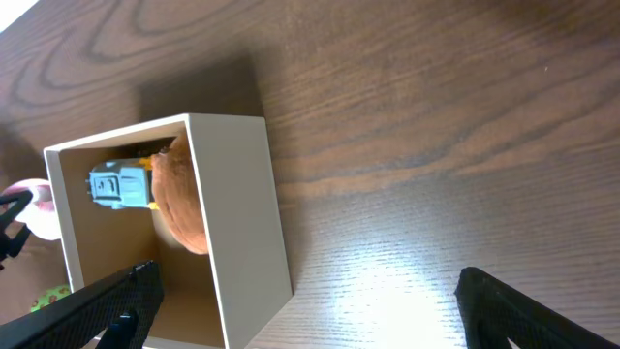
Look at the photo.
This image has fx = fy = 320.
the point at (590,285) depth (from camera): 21.9 cm.
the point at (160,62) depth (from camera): 35.5 cm.
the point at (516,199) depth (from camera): 23.1 cm.
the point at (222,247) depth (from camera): 23.4 cm.
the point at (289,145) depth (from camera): 30.2 cm.
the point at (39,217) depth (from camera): 41.7 cm.
